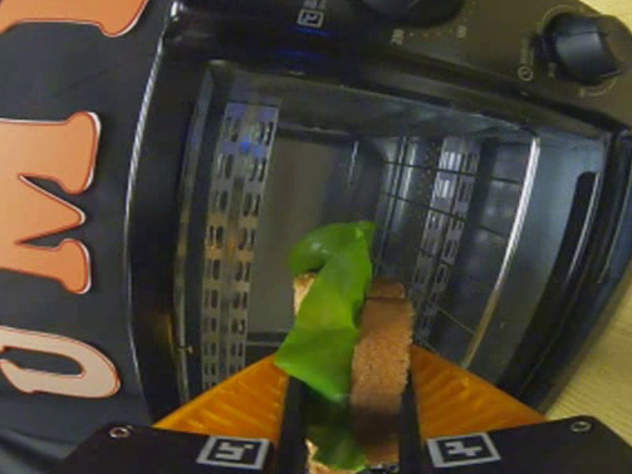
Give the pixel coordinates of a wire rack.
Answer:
(460,218)

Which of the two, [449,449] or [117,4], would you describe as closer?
[449,449]

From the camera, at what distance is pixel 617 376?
0.14 metres

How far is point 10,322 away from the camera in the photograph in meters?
0.62

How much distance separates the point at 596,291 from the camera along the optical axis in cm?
16.0

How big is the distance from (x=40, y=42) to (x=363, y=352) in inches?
27.44

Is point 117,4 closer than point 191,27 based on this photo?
No

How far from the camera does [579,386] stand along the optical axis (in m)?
0.16

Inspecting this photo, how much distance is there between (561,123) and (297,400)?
0.15 meters

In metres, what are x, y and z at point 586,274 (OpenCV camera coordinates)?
(0.126, 0.023, 0.163)

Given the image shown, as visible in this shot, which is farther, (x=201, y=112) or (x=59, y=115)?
(x=59, y=115)

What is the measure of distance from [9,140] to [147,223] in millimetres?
612

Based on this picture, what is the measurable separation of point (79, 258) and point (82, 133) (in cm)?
23.0

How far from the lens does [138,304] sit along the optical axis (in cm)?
13.4

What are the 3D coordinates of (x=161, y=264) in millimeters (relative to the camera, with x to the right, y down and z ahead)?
(-52, 11, 132)

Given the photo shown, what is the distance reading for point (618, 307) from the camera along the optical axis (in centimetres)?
14.8

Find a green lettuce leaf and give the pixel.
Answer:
(329, 307)

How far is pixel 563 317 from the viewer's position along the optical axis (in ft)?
0.56

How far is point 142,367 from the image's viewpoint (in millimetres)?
143
